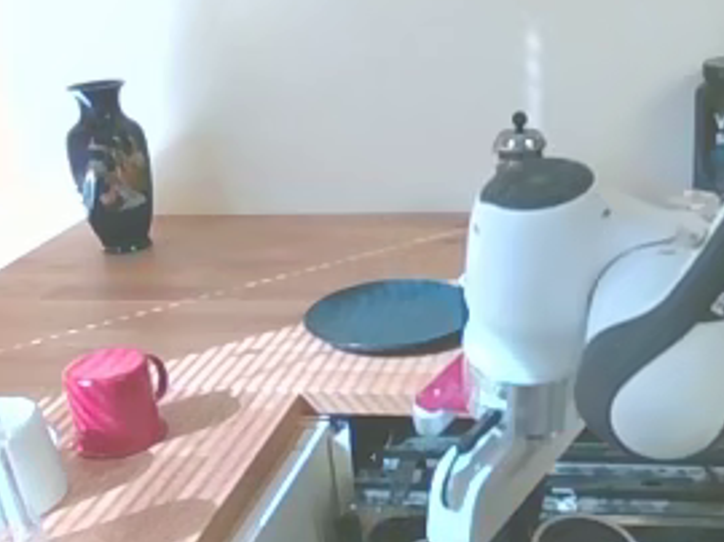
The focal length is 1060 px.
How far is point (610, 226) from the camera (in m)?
0.650
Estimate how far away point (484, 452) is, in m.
0.717
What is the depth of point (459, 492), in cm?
70.6
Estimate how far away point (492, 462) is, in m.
0.710
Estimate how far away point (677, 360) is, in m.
0.574
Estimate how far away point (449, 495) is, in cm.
70.1
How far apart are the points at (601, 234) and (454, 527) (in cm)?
22.2
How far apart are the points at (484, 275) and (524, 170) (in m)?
0.072
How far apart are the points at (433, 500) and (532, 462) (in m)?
0.089
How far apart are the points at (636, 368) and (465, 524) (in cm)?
19.3
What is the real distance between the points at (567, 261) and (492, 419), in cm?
13.1
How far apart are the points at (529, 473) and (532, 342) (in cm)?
13.3
